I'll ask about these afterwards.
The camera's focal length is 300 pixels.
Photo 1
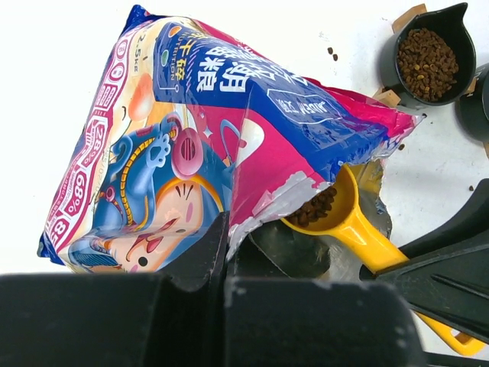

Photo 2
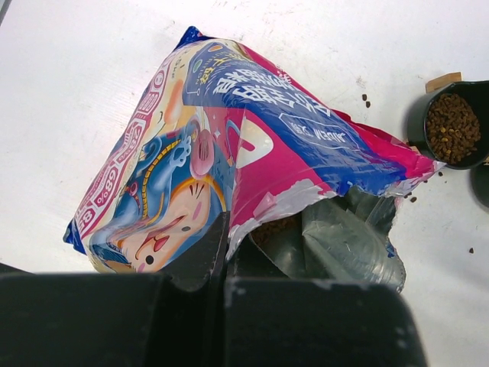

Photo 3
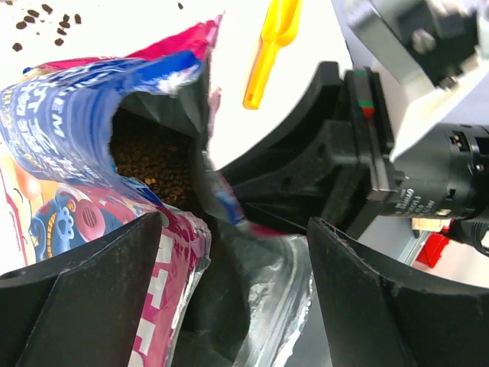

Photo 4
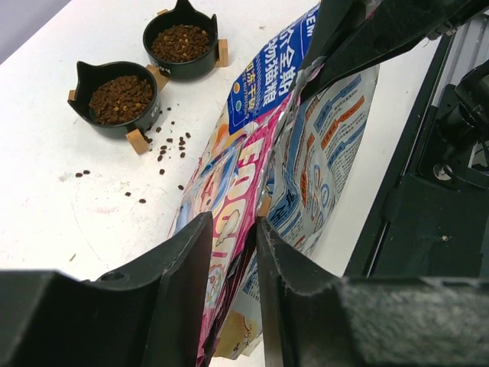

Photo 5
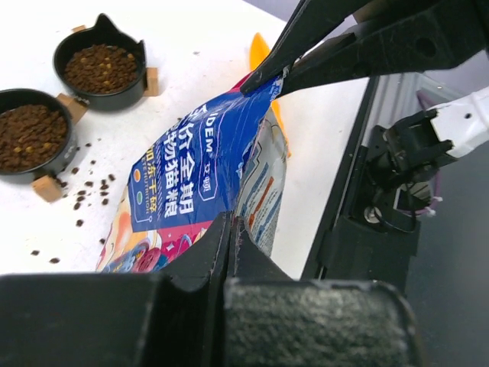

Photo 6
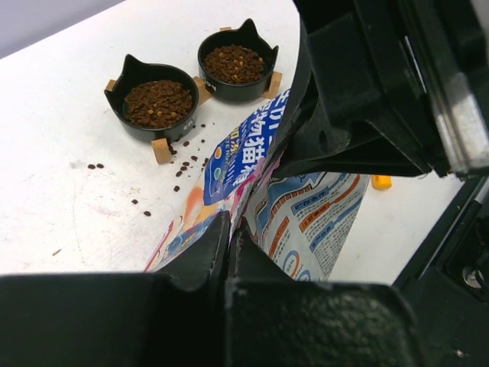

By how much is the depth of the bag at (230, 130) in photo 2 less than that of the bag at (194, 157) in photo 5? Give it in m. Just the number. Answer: 0.039
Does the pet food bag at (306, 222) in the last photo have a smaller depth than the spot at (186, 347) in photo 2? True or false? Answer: False.
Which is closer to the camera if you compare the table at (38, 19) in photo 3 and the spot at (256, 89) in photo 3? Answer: table at (38, 19) in photo 3
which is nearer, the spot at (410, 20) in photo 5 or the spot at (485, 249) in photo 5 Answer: spot at (410, 20) in photo 5
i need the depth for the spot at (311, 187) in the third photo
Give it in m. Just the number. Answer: 0.152
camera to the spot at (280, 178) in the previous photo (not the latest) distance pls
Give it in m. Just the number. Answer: 0.274
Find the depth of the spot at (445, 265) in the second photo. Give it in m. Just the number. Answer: 0.493
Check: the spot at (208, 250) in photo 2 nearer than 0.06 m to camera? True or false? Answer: False.
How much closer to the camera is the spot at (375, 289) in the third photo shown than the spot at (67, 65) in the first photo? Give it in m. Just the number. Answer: 0.315
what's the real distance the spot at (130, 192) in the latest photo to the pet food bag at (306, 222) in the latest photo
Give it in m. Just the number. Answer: 0.297
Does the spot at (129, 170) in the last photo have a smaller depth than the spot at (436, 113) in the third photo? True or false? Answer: False.
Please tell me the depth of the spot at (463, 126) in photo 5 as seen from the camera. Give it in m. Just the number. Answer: 0.354
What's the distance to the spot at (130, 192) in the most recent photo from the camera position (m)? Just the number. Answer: 0.431
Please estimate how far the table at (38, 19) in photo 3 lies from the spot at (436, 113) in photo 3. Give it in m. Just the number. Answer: 0.410
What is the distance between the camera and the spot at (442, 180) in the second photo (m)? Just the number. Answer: 0.487
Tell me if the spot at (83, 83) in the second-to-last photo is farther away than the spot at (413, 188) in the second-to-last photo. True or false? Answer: False.
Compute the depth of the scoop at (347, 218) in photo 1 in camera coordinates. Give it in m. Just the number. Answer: 0.191
